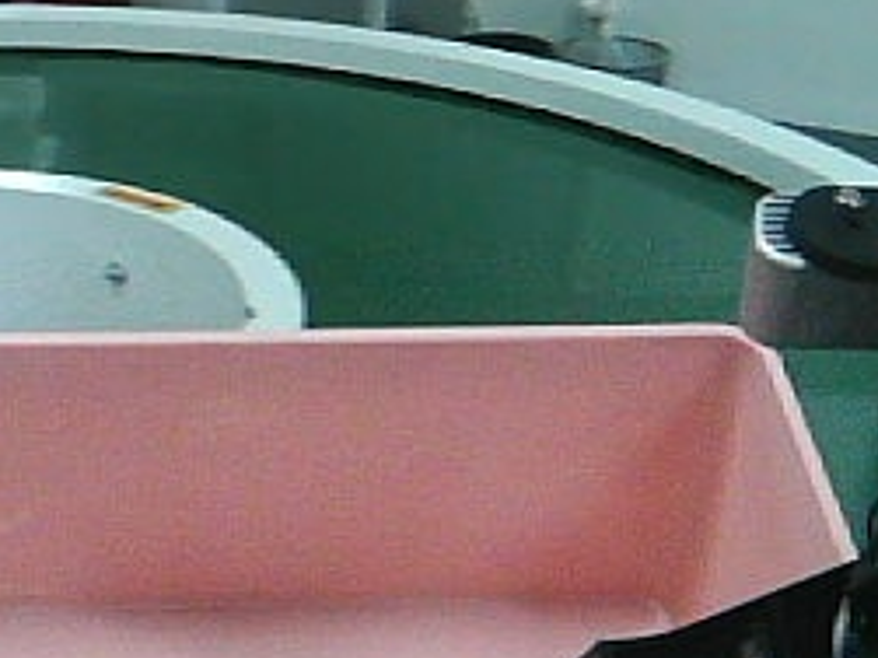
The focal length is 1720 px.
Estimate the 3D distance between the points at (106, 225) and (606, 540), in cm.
95.6
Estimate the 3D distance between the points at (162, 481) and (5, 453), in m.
0.044
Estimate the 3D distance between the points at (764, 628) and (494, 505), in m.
0.166
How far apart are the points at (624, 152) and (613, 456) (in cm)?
124.1
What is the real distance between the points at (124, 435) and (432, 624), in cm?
11.2
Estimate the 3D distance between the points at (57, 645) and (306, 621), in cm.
7.2
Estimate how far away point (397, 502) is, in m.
0.483
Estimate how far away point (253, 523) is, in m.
0.487
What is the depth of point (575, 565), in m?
0.500
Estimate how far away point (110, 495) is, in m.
0.478
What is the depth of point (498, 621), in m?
0.506
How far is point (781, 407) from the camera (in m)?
0.436
